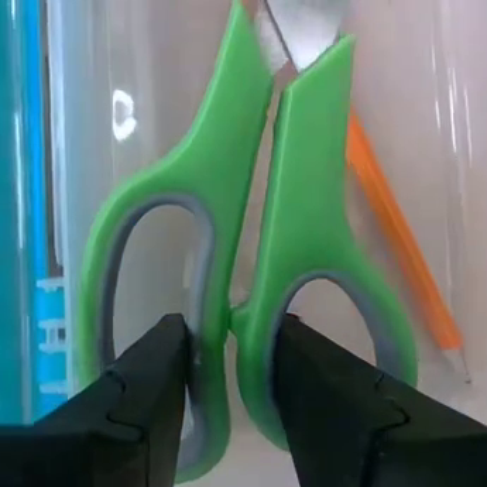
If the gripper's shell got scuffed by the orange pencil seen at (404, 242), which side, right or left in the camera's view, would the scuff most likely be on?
Right.

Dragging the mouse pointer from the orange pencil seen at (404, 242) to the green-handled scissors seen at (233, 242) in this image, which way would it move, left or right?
Left.

